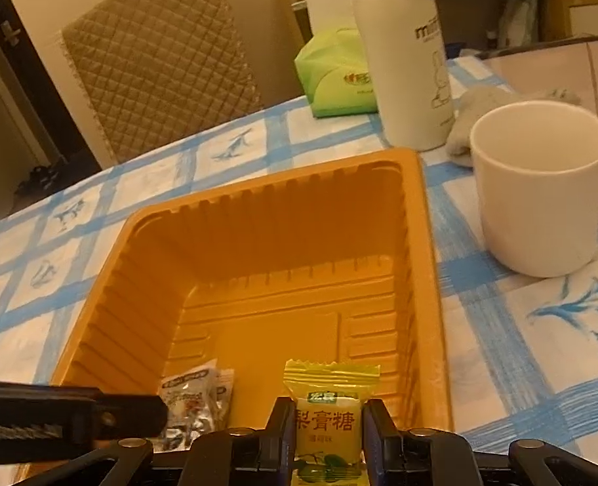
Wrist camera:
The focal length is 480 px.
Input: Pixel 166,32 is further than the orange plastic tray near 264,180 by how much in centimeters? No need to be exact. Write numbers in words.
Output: Seventy-five centimetres.
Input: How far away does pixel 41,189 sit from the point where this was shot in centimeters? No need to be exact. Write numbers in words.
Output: Two hundred seventy-seven centimetres.
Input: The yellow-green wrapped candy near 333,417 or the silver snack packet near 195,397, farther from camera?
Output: The silver snack packet.
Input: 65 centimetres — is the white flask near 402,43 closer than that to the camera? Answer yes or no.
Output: Yes.
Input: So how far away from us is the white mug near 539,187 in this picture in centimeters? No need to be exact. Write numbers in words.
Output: Twenty-three centimetres.
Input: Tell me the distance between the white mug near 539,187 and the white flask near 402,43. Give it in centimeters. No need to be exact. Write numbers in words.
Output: Nineteen centimetres.
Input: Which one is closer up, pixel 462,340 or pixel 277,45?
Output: Pixel 462,340.
